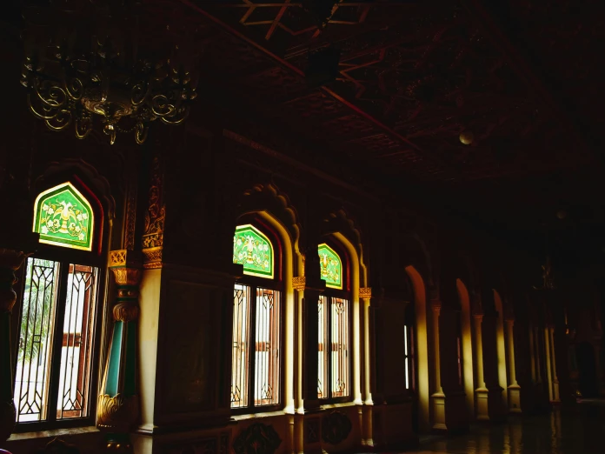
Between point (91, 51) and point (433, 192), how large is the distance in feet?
26.7

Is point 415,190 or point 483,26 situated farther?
point 415,190

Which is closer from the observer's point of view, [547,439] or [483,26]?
[483,26]

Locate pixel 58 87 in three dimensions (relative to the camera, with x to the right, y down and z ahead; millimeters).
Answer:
(-1534, -878, 3651)

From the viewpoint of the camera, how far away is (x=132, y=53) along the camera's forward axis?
3.63m

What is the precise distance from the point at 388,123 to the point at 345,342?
341 centimetres

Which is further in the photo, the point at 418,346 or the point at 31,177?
the point at 418,346

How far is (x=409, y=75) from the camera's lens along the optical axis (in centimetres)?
621

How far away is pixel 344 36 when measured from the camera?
5.31 m

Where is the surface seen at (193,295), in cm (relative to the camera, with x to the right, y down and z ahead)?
(-115, 72, 614)

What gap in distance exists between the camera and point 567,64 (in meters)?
6.04

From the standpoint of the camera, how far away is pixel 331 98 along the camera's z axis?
6731 mm

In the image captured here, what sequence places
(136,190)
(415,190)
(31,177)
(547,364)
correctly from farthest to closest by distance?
1. (547,364)
2. (415,190)
3. (136,190)
4. (31,177)

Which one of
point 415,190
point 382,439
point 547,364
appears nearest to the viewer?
point 382,439

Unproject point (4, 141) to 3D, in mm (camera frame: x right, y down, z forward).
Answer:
(-2474, -712, 4814)

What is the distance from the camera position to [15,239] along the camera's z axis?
4712mm

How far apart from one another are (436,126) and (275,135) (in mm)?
2085

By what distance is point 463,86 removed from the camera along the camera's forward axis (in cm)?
644

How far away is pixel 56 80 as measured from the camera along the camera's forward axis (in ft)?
12.0

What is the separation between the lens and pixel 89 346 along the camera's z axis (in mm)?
5534

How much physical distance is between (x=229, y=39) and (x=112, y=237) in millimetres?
2248

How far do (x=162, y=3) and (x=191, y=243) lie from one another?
2.39m

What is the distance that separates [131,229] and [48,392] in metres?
1.69
